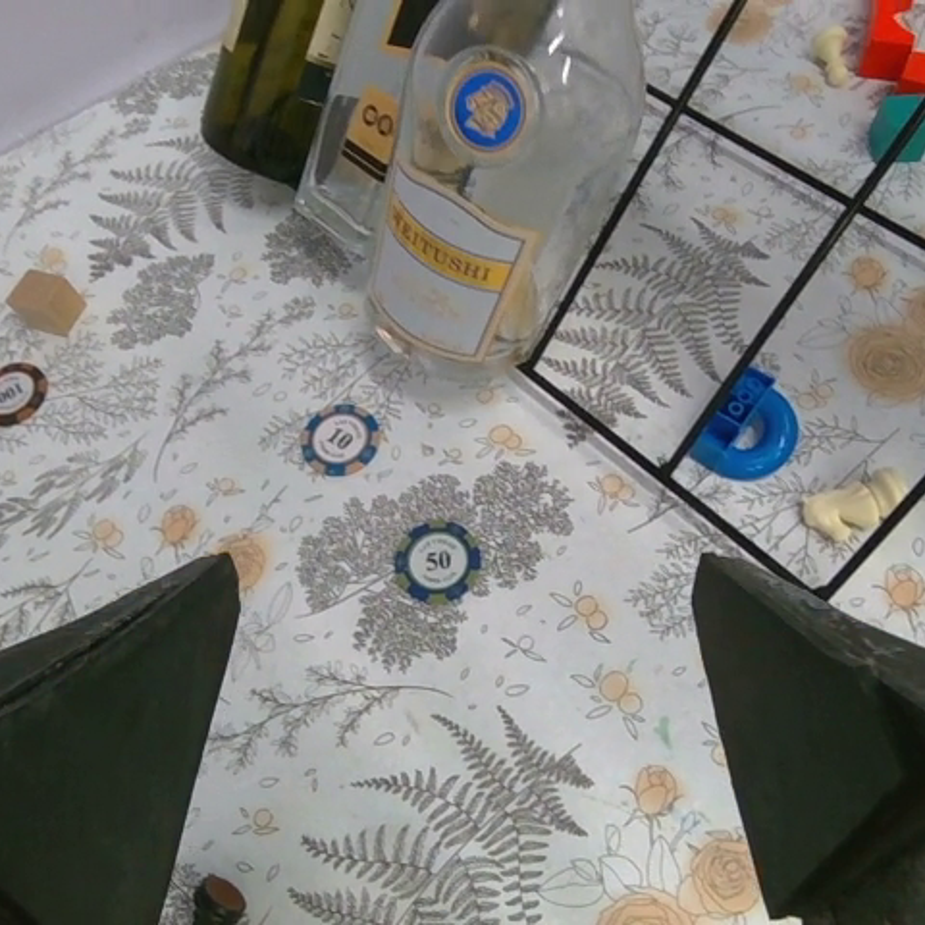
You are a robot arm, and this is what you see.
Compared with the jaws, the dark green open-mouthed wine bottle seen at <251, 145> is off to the left.
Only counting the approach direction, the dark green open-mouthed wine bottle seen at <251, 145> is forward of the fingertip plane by 13.4 inches.
